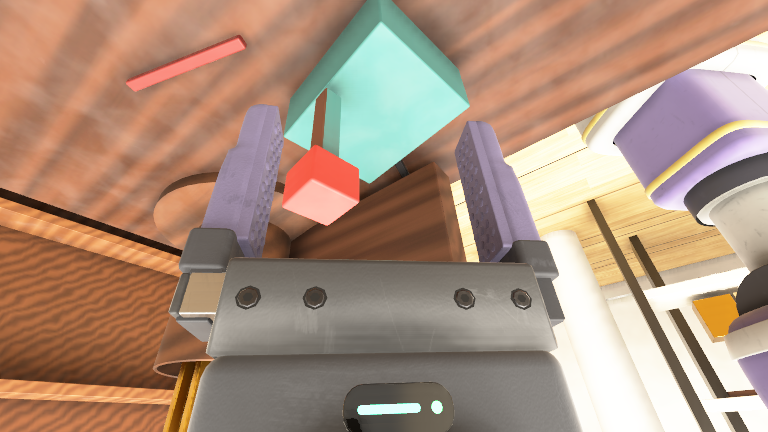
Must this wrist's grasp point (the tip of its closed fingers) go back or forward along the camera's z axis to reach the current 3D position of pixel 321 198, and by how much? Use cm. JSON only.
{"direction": "forward", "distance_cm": 7.4}

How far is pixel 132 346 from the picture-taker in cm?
112.7

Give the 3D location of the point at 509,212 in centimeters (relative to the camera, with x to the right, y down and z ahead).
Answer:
(3.8, -0.1, 9.8)

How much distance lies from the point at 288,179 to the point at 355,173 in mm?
44

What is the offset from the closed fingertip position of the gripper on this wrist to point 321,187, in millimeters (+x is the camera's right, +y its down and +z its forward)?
(-33, 16, 66)

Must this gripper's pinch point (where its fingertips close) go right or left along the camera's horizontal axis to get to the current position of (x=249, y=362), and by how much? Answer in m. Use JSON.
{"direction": "left", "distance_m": 0.020}

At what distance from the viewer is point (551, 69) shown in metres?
0.333

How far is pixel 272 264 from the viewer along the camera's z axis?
0.069 meters

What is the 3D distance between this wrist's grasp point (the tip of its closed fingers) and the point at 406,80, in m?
0.165

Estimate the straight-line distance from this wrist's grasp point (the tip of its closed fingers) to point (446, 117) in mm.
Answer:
196

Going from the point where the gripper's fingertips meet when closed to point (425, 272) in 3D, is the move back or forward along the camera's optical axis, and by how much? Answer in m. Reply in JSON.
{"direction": "back", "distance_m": 0.054}

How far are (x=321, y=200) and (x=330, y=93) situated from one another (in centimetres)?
10.4

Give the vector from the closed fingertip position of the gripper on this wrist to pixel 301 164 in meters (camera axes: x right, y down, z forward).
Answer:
(-0.048, 0.001, 0.080)

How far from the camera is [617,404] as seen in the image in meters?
1.584

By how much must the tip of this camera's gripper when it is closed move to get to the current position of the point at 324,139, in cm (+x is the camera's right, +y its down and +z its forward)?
(-3.7, -2.0, 10.1)

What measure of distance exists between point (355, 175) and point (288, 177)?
44 millimetres

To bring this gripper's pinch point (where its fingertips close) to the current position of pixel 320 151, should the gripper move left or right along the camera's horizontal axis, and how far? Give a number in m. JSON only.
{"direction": "left", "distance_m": 0.035}

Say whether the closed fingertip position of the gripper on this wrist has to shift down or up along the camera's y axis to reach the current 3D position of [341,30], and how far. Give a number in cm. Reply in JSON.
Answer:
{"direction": "up", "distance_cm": 13.3}

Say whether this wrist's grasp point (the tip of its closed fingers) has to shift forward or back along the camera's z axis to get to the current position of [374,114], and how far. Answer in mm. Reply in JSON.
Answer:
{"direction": "forward", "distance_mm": 170}

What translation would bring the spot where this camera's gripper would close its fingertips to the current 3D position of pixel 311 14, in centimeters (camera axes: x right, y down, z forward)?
(-5.8, -14.0, 15.4)
